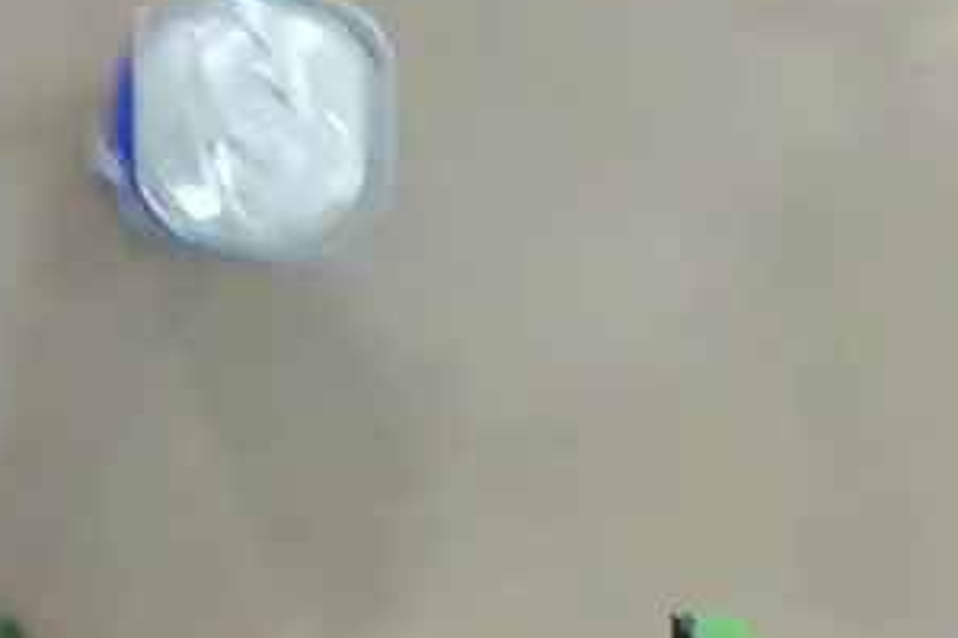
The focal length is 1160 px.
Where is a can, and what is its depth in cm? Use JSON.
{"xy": [247, 126], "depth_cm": 20.5}
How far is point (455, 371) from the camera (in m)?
0.360
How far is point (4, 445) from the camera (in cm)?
33.1
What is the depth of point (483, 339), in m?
0.362
